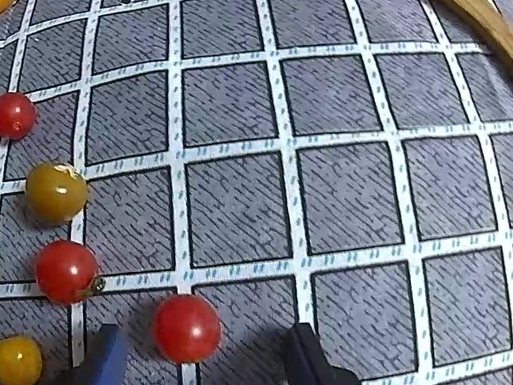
If a push sent the olive-green fruit at (55, 193) sliding away from the red cherry tomato at (186, 328), which direction would it head from the camera's viewpoint, left or right? -> left
Viewed from the camera, which direction does the olive-green fruit at (55, 193) move if it trades places with the red cherry tomato at (186, 328): right or left? -> right
